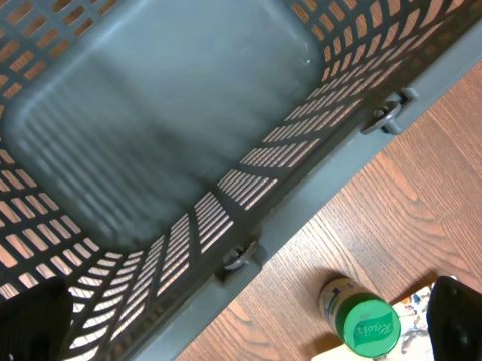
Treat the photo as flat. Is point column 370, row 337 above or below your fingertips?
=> In the photo, point column 370, row 337 is below the fingertips.
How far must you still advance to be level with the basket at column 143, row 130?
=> 31.0 centimetres along the approach axis.
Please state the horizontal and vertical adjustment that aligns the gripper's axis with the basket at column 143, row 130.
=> You'd move 10.8 centimetres left and 4.6 centimetres down.
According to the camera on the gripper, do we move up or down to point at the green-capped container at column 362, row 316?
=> Go down to aim at the green-capped container.
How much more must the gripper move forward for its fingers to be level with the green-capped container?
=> 18.4 centimetres along the approach axis.
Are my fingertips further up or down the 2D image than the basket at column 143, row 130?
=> The fingertips are further down in the 2D image.
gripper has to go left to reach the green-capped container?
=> no
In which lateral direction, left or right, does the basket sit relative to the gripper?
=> From what I can see, left.
